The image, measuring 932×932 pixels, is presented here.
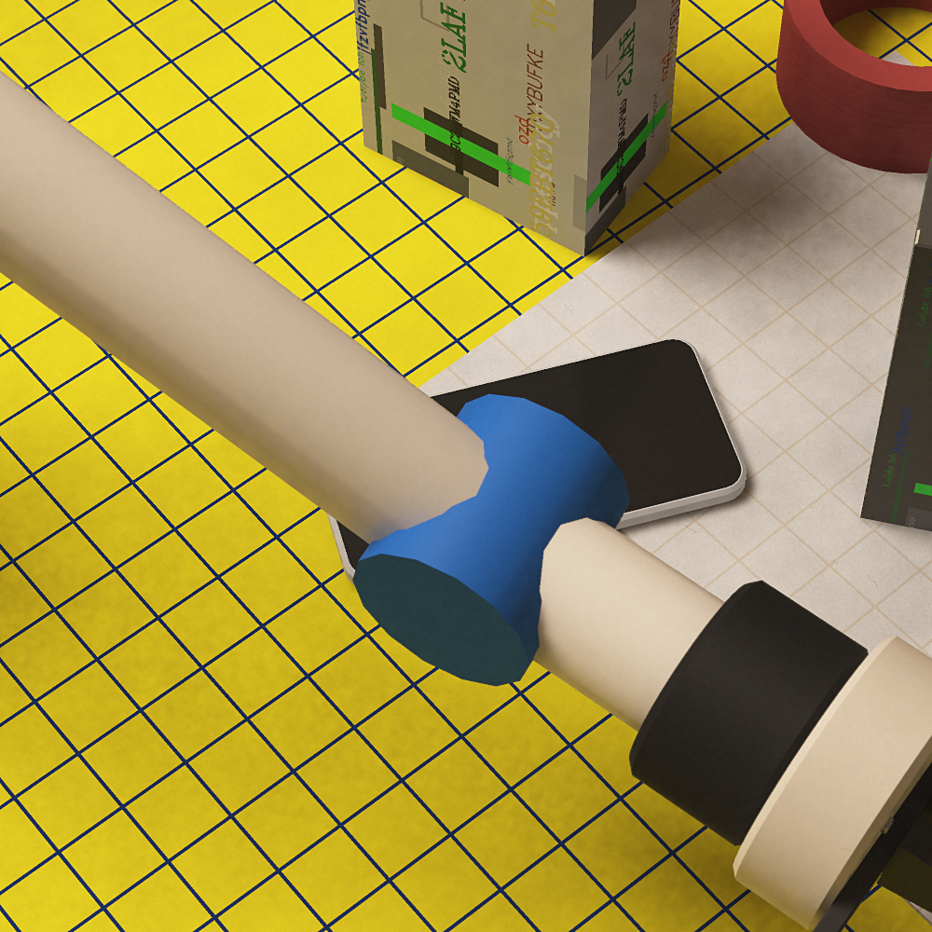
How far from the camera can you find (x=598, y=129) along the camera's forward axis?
0.983m

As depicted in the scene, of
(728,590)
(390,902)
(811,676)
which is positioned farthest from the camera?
(728,590)

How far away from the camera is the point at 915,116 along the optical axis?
102.7 cm

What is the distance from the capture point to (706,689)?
2.432 ft

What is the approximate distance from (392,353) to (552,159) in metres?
0.094

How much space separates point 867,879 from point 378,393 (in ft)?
0.627

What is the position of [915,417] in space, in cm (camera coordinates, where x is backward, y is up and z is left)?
(-90.9, 1.6, -15.2)

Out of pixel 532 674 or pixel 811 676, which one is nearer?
pixel 811 676

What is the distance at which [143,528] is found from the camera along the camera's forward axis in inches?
38.25

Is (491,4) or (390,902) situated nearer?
(390,902)

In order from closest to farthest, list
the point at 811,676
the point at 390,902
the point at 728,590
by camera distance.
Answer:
1. the point at 811,676
2. the point at 390,902
3. the point at 728,590

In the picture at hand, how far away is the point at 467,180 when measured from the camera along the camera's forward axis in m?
1.044

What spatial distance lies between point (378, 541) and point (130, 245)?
11.2cm

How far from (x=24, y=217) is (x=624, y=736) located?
12.02 inches

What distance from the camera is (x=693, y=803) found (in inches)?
29.74

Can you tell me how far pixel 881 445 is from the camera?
92.7cm

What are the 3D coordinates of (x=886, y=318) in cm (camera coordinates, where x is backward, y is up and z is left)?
(-101.6, 5.6, -15.9)

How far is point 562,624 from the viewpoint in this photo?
0.765 meters

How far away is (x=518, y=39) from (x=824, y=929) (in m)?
0.369

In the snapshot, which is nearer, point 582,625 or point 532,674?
point 582,625

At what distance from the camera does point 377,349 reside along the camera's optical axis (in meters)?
1.014

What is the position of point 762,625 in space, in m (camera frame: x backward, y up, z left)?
(-0.749, -0.044, -0.082)

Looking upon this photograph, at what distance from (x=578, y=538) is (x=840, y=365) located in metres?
0.264
